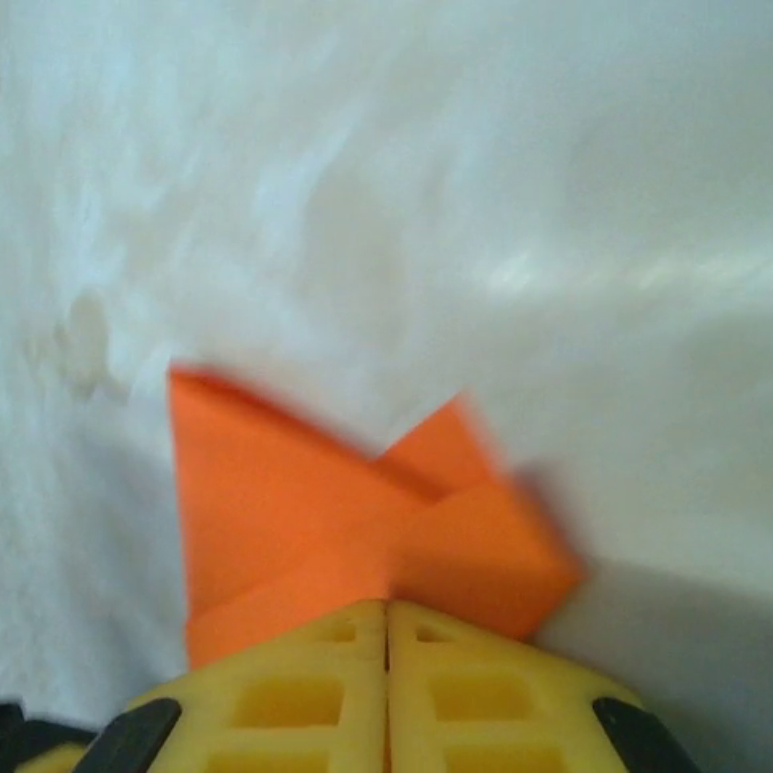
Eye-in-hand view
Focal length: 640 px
[INFO] fingertip plane to the orange paper at <300, 527>: 1.4 cm
[INFO] end effector lateral offset to the orange paper at <300, 527>: Left: 1.4 cm
